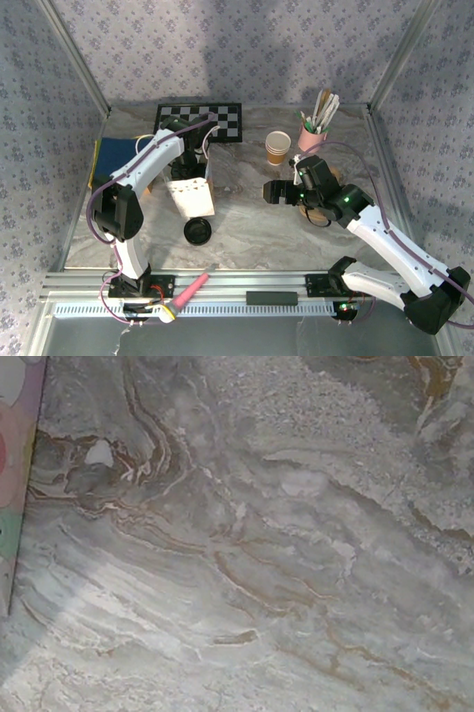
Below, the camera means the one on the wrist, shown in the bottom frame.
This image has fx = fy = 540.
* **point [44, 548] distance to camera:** 34.4 cm.
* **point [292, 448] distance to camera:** 31.2 cm.
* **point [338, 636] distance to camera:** 28.3 cm.
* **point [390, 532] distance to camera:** 28.8 cm.
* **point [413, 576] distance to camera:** 28.0 cm.
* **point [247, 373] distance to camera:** 33.0 cm.
